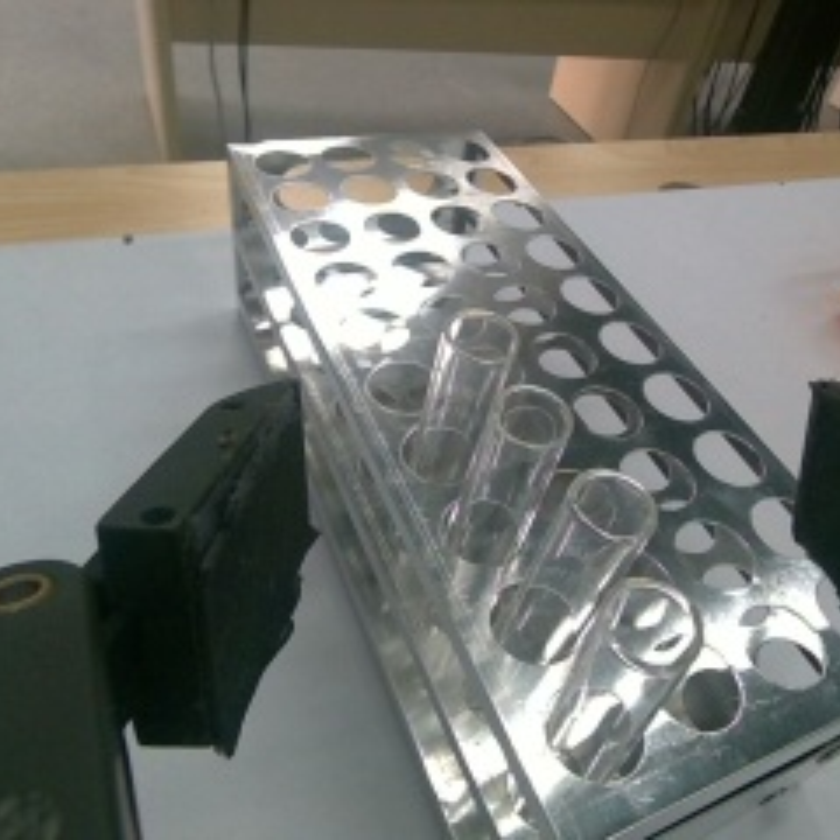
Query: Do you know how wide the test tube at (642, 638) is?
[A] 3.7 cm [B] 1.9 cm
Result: B
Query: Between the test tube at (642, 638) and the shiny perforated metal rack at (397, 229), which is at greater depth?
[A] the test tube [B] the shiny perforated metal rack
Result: B
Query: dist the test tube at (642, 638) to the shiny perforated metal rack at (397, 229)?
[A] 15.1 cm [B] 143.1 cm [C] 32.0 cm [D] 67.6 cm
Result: A
